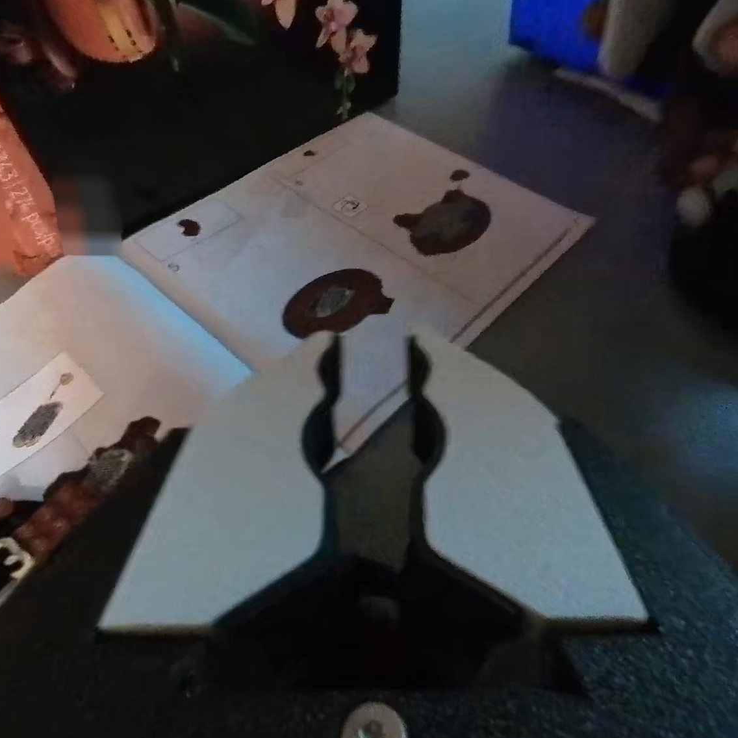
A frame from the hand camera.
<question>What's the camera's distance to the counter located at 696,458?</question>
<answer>The camera is 20.9 cm from the counter located at 696,458.</answer>
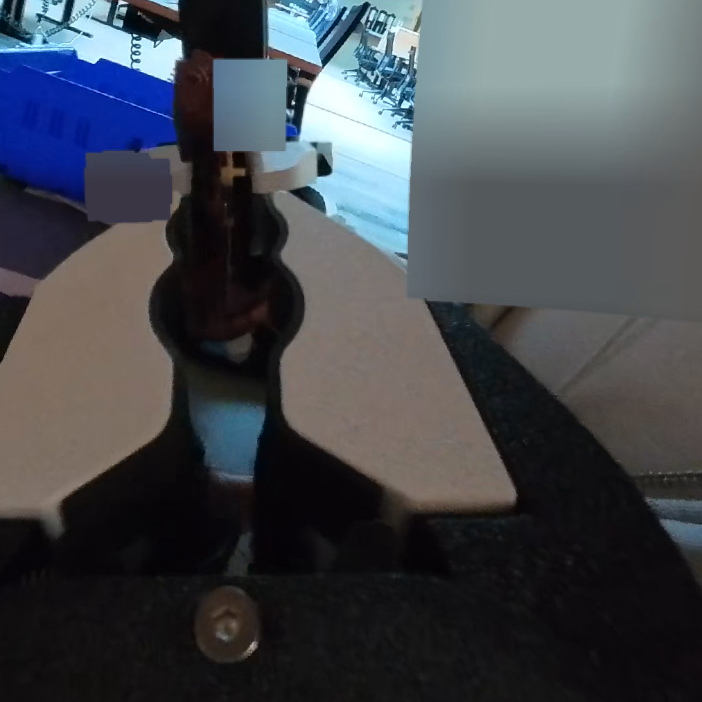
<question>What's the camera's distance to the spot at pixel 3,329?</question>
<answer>The camera is 8.0 cm from the spot at pixel 3,329.</answer>
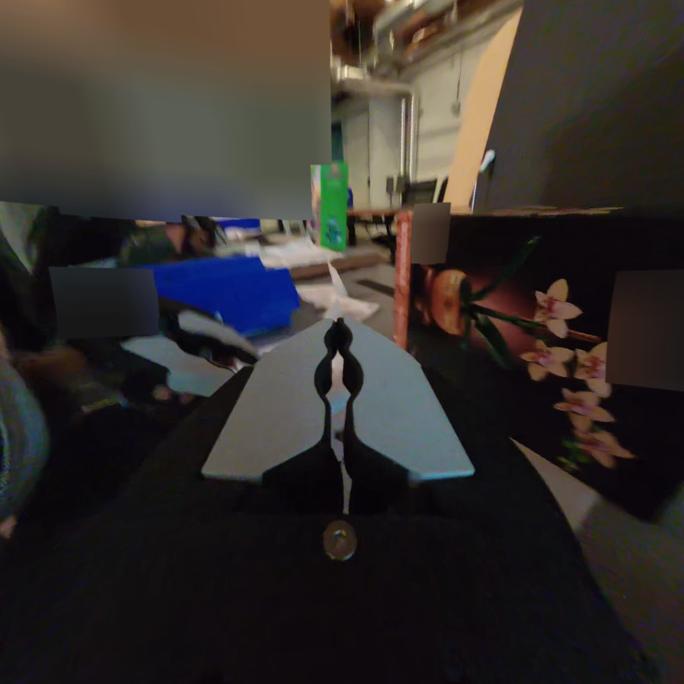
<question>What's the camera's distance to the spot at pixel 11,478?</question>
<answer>The camera is 21.6 cm from the spot at pixel 11,478.</answer>
